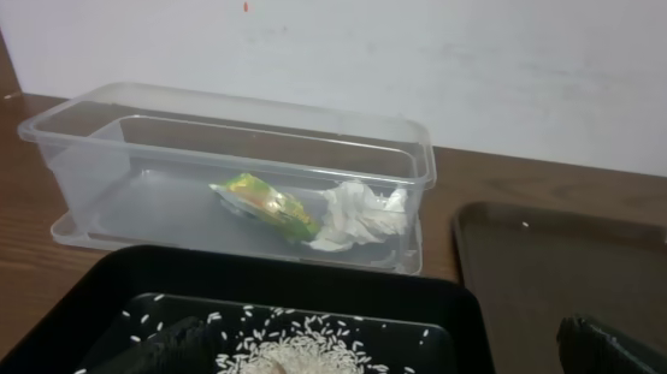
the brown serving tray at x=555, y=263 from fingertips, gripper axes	17.7 cm to the right, 16.4 cm down and 25.8 cm forward
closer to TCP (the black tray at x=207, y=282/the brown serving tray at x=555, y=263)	The black tray
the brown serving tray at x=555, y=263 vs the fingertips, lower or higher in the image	Higher
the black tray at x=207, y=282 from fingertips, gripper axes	13.5 cm to the left, 11.8 cm down and 17.0 cm forward
